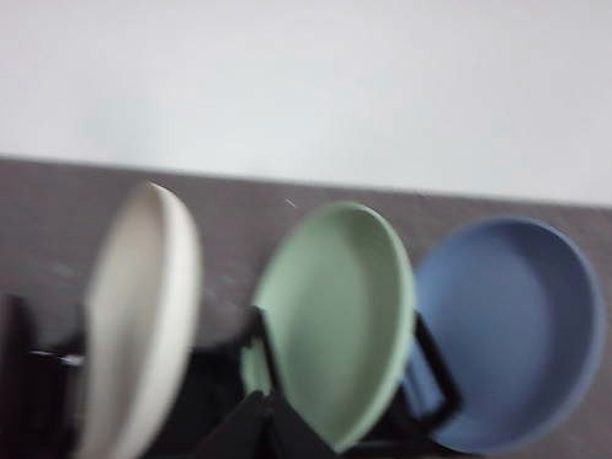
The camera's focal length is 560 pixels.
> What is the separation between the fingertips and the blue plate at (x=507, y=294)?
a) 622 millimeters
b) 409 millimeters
b
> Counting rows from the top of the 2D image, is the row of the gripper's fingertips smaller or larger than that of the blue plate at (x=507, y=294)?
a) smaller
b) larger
b
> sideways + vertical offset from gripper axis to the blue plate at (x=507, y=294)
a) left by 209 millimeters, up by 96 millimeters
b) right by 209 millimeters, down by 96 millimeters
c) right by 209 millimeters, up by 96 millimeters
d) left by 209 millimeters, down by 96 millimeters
b
